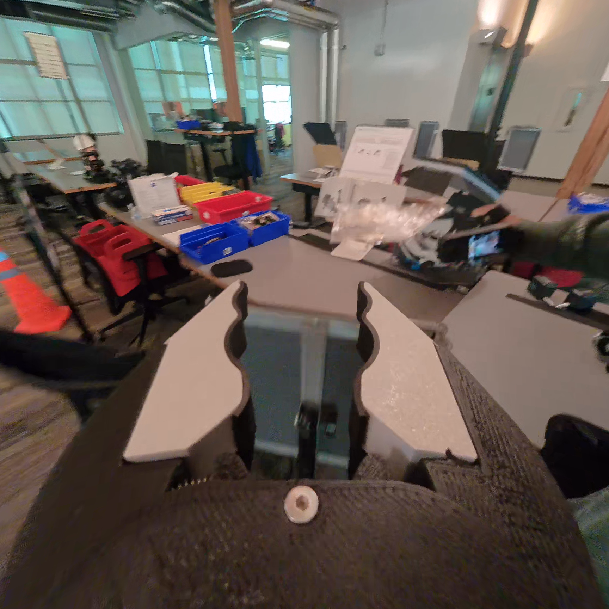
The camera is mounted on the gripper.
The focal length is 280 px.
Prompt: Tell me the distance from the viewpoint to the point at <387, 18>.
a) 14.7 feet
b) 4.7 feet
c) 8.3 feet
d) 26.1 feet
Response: a)

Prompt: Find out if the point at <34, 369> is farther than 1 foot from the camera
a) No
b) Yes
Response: b)

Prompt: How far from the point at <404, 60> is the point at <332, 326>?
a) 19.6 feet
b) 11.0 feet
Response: a)

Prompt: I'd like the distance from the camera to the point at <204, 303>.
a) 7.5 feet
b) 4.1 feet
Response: a)

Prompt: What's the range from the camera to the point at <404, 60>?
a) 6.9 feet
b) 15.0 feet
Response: b)

